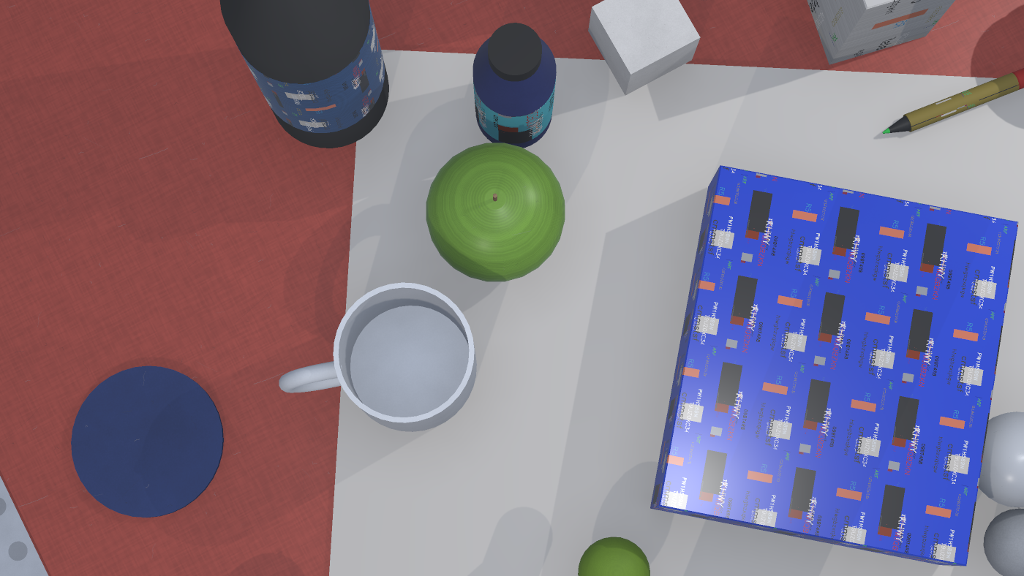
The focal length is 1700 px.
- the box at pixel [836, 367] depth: 98 centimetres
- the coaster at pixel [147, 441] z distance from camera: 104 centimetres
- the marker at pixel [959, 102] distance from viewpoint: 106 centimetres
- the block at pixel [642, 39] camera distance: 103 centimetres
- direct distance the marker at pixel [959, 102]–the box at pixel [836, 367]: 20 centimetres
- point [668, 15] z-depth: 103 centimetres
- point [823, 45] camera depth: 108 centimetres
